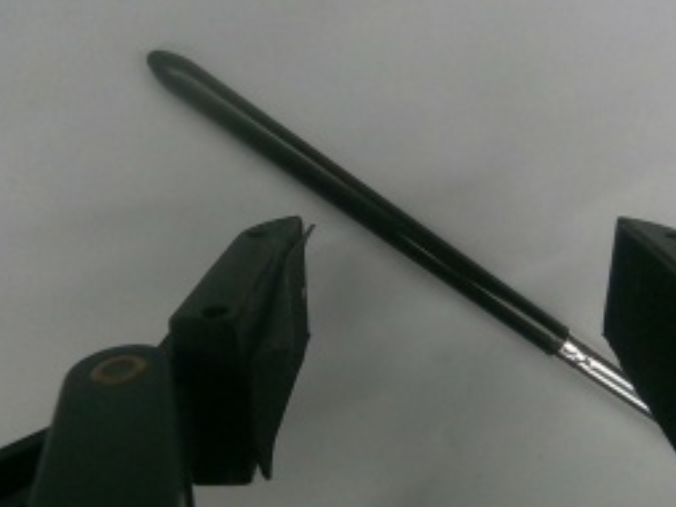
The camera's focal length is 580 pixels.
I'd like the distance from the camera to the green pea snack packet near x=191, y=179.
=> The camera can't see the green pea snack packet from here.
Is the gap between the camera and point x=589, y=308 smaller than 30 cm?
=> Yes
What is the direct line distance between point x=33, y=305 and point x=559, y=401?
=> They're about 11.7 cm apart.
